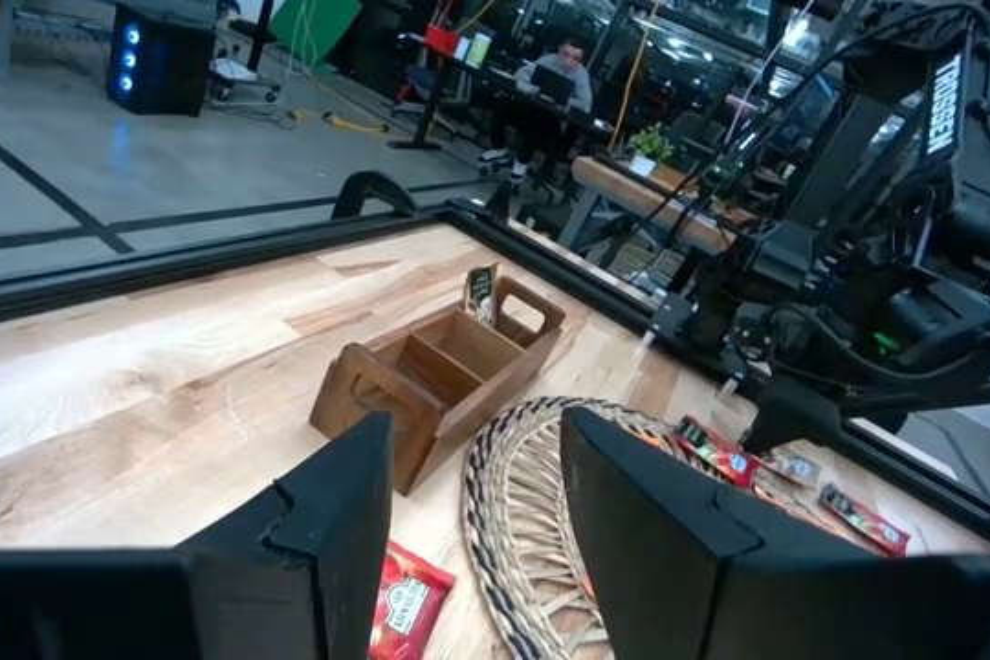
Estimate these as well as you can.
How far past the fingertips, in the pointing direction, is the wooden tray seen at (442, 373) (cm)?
around 29.1 cm
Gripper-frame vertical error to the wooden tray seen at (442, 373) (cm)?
down by 11.3 cm
